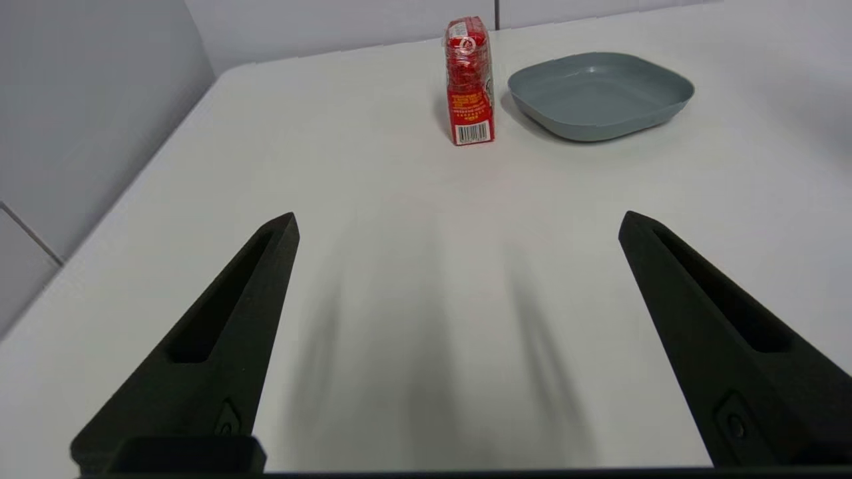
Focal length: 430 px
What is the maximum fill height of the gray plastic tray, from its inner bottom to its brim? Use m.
0.02
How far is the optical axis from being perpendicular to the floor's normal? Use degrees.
41
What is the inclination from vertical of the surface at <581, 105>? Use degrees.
88
